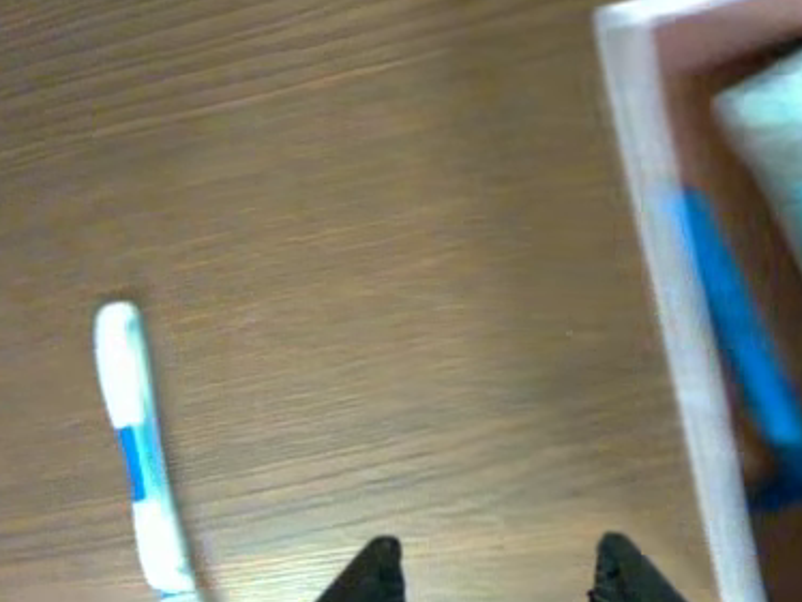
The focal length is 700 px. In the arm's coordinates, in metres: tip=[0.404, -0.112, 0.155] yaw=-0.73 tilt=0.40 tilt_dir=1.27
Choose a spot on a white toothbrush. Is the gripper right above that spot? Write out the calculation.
White toothbrush: at (140, 485)
Spot straight below the gripper: (581, 376)
Offset right in the image ~ -0.182 m
Offset up in the image ~ -0.053 m
Image right, in the arm's axes = (cos(yaw), sin(yaw)) = (cos(-0.73), sin(-0.73)) = (0.745, -0.667)
Image up, in the arm's axes = (-sin(yaw), cos(yaw)) = (0.667, 0.745)
Move = offset right * image right + offset up * image up = -0.182 * (0.745, -0.667) + (-0.053) * (0.667, 0.745) = (-0.171, 0.082) m
Goal = tip + move = (0.404, -0.112) + (-0.171, 0.082) = (0.233, -0.030) m
Distance to move = sqrt((-0.171)**2 + 0.082**2) = 0.190 m
Lined up (within 0.02 m)? 0.190 >= 0.02, so no
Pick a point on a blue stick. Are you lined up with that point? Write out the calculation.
Blue stick: at (743, 365)
Spot straight below the gripper: (581, 376)
Offset right in the image ~ 0.056 m
Offset up in the image ~ 0.005 m
Image right, in the arm's axes = (cos(yaw), sin(yaw)) = (cos(-0.73), sin(-0.73)) = (0.745, -0.667)
Image up, in the arm's axes = (-sin(yaw), cos(yaw)) = (0.667, 0.745)
Move = offset right * image right + offset up * image up = 0.056 * (0.745, -0.667) + 0.005 * (0.667, 0.745) = (0.045, -0.034) m
Goal = tip + move = (0.404, -0.112) + (0.045, -0.034) = (0.449, -0.146) m
Distance to move = sqrt(0.045**2 + (-0.034)**2) = 0.056 m
Lined up (within 0.02 m)? 0.056 >= 0.02, so no
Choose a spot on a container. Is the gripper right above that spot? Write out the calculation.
Container: at (672, 303)
Spot straight below the gripper: (581, 376)
Offset right in the image ~ 0.031 m
Offset up in the image ~ 0.027 m
Image right, in the arm's axes = (cos(yaw), sin(yaw)) = (cos(-0.73), sin(-0.73)) = (0.745, -0.667)
Image up, in the arm's axes = (-sin(yaw), cos(yaw)) = (0.667, 0.745)
Move = offset right * image right + offset up * image up = 0.031 * (0.745, -0.667) + 0.027 * (0.667, 0.745) = (0.041, -0.001) m
Goal = tip + move = (0.404, -0.112) + (0.041, -0.001) = (0.445, -0.113) m
Distance to move = sqrt(0.041**2 + (-0.001)**2) = 0.041 m
Lined up (within 0.02 m)? 0.041 >= 0.02, so no
